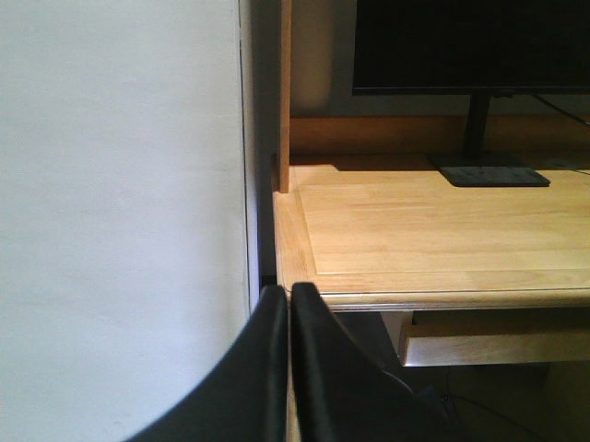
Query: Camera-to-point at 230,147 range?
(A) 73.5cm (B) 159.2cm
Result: A
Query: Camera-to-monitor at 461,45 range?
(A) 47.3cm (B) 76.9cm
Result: B
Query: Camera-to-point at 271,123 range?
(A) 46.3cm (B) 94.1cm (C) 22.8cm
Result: B
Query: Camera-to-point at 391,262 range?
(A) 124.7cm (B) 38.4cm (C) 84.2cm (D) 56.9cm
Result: D
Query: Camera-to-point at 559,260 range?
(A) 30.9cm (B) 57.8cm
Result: B
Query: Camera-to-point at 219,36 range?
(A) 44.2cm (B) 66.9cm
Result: B
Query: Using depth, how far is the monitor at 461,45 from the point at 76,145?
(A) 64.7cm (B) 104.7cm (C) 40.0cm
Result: A
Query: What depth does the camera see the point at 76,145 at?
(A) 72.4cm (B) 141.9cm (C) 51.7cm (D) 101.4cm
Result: A
